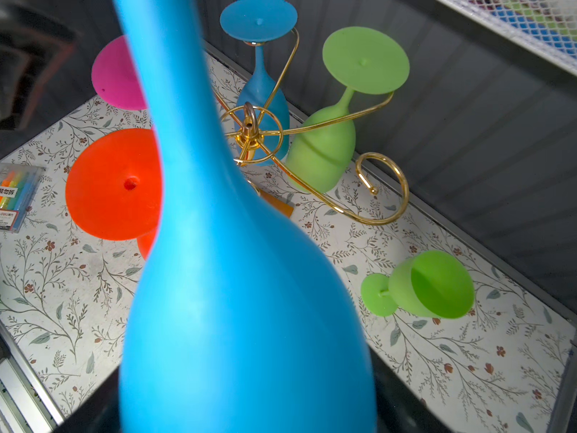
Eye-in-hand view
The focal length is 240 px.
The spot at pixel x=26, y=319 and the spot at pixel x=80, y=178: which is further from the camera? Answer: spot at pixel x=26, y=319
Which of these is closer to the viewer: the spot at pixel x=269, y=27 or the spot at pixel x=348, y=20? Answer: spot at pixel x=269, y=27
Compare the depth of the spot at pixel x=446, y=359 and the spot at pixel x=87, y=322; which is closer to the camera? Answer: spot at pixel x=87, y=322
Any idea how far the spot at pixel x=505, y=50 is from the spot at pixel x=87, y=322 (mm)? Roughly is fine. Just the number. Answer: 748
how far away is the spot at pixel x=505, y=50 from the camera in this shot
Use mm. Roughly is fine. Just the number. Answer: 360
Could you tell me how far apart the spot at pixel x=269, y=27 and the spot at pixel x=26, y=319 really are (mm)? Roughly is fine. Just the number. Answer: 584
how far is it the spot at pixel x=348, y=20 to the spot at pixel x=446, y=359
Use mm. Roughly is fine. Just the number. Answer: 592
